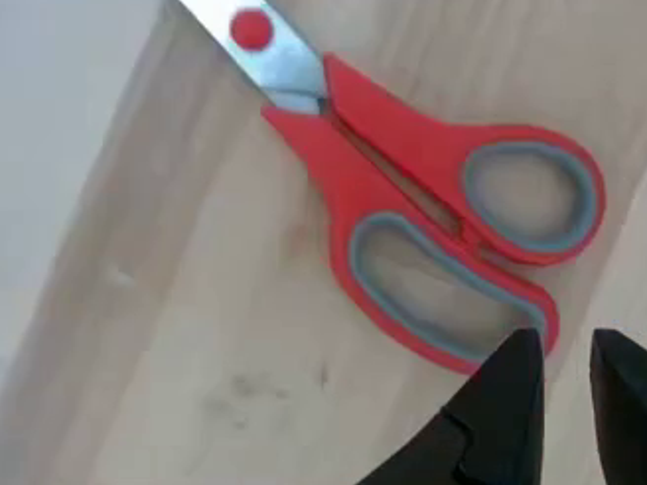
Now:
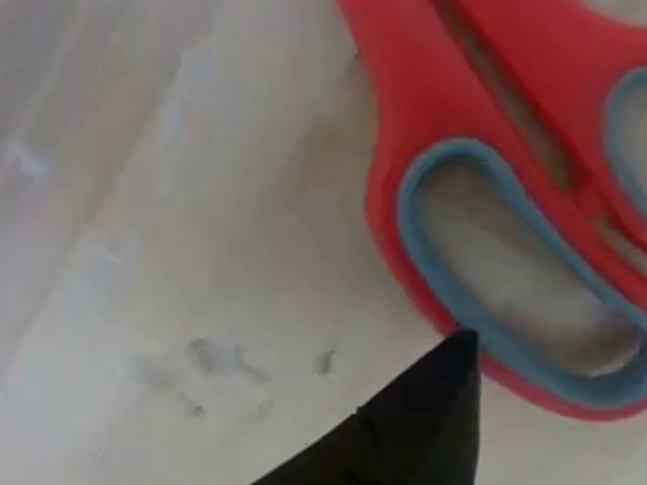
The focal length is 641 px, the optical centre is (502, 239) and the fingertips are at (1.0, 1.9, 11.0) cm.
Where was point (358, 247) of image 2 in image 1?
[329, 295]
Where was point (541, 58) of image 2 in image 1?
[418, 156]
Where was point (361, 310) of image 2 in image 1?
[339, 336]
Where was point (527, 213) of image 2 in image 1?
[434, 253]
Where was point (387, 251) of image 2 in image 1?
[352, 294]
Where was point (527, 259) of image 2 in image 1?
[443, 282]
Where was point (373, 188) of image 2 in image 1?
[333, 254]
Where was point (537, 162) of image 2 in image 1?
[430, 218]
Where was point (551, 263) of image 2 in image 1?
[458, 282]
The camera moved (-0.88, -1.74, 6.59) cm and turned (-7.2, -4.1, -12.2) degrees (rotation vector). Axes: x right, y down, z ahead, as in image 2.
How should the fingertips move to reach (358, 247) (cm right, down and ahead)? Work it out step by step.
In image 1: (329, 295)
Lens distortion: small
Corrected for the turn = (329, 295) rotated by (7.2, 4.1, 12.2) degrees = (378, 182)
Parallax in y = 182 - 247 = -65 px
Pixels from centre = 182 - 239 = -57 px
Depth = (focal length · move down - pixels from centre · move ahead) / parallax = (641 · (-1.74) - (-57) · 6.59) / (-65) = (-1115.34 - (-375.63)) / (-65) = -739.71 / (-65) = 11.4 cm
Right of the camera = (x - centre x) · depth / focal length = (358 - 502) · 11.4 / 641 = -2.6 cm
Down from the camera = (y - centre y) · depth / focal length = (247 - 239) · 11.4 / 641 = 0.1 cm
Offset = (right, down, depth) - fingertips = (-2.6, 0.1, 11.4) - (1.0, 1.9, 11.0) = (-3.6, -1.8, 0.4) cm
Between the fingers? maybe
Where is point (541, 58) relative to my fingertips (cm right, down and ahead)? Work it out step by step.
In image 1: (418, 156)
Lens distortion: small
Corrected for the turn = (418, 156) rotated by (7.2, 4.1, 12.2) degrees = (491, 62)
Parallax in x = 491 - 541 = -50 px
Pixels from centre = 491 - 502 = -11 px
Depth = (focal length · move right - pixels from centre · move ahead) / parallax = (641 · (-0.88) - (-11) · 6.59) / (-50) = (-564.08 - (-72.49)) / (-50) = -491.59 / (-50) = 9.8 cm
Right of the camera = (x - centre x) · depth / focal length = (541 - 502) · 9.8 / 641 = 0.6 cm
Down from the camera = (y - centre y) · depth / focal length = (58 - 239) · 9.8 / 641 = -2.8 cm
Offset = (right, down, depth) - fingertips = (0.6, -2.8, 9.8) - (1.0, 1.9, 11.0) = (-0.4, -4.7, -1.2) cm
Between the fingers? no
